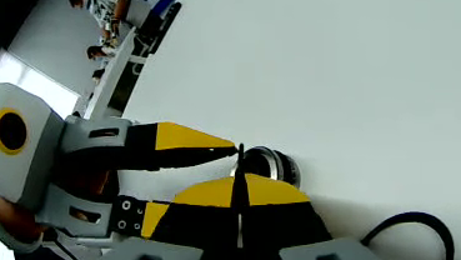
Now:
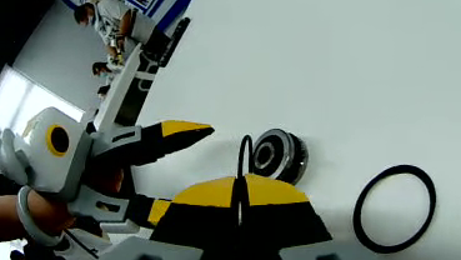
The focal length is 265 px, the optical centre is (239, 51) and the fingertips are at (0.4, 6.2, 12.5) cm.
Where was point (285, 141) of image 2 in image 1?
[274, 165]
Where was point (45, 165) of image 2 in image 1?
out of view
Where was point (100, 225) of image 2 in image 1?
[78, 240]
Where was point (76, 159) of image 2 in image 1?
[39, 156]
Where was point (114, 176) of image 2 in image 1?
[95, 179]
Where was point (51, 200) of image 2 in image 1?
[15, 206]
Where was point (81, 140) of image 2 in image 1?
[46, 131]
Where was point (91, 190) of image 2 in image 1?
[63, 192]
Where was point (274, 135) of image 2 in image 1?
[260, 156]
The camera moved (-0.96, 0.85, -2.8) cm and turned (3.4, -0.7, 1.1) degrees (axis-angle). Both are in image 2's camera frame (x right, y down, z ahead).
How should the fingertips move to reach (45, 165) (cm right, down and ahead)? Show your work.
Same point in image 1: out of view, so can't triangulate
Estimated depth ≈ 15.8 cm
Right of the camera ≈ -15.9 cm
Down from the camera ≈ 9.4 cm
Offset = (right, down, depth) - fingertips = (-15.9, 9.4, 15.8) - (0.4, 6.2, 12.5) = (-16.3, 3.2, 3.3) cm
If I closed now, would that point be between the fingertips? no
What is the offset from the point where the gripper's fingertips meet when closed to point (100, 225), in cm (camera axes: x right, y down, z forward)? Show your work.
Same point in image 1: (78, 240)
Lens distortion: too large to triangulate
Estimated depth ≈ 16.2 cm
Right of the camera ≈ -11.6 cm
Down from the camera ≈ 14.5 cm
Offset = (right, down, depth) - fingertips = (-11.6, 14.5, 16.2) - (0.4, 6.2, 12.5) = (-12.0, 8.3, 3.7) cm
If I closed now, would that point be between the fingertips? no
